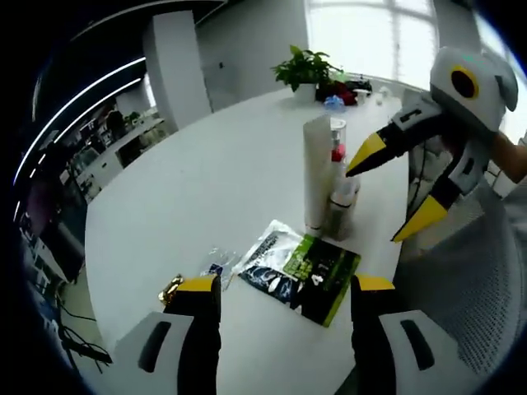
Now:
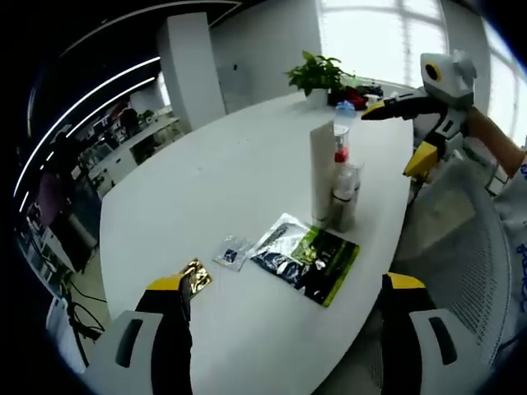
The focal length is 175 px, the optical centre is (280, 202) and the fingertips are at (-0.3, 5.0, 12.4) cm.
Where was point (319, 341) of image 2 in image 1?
[318, 364]
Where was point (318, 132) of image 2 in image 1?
[312, 128]
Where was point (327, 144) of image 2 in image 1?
[322, 141]
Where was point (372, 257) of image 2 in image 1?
[373, 267]
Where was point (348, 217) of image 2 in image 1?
[347, 224]
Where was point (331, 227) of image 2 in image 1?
[327, 235]
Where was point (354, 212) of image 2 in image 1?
[353, 218]
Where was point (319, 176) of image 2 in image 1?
[314, 178]
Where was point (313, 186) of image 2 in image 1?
[307, 190]
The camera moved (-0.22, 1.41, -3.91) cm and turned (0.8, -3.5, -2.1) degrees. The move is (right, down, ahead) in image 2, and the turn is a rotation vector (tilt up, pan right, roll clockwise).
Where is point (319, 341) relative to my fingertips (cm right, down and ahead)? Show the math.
Match in image 1: (318, 364)
Lens distortion: too large to triangulate
Depth ≈ 17.1 cm
Right of the camera ≈ 5.1 cm
Down from the camera ≈ 18.2 cm
From the fingertips = (right, down, depth) − fingertips = (5.1, 18.2, 17.1) − (-0.3, 5.0, 12.4) = (5.4, 13.2, 4.7) cm
Is that point where the fingertips would close? no
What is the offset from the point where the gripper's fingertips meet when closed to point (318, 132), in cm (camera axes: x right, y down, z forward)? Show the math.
Match in image 1: (312, 128)
Lens distortion: small
Without the rotation = (312, 128) rotated by (-0.8, 3.5, 2.1) degrees = (326, 131)
Disparity in x = 326 − 318 = 8 px, too small to triangulate
Depth ≈ 18.7 cm
Right of the camera ≈ 4.3 cm
Down from the camera ≈ -8.1 cm
From the fingertips = (right, down, depth) − fingertips = (4.3, -8.1, 18.7) − (-0.3, 5.0, 12.4) = (4.6, -13.1, 6.3) cm
Is that point where the fingertips would close? no
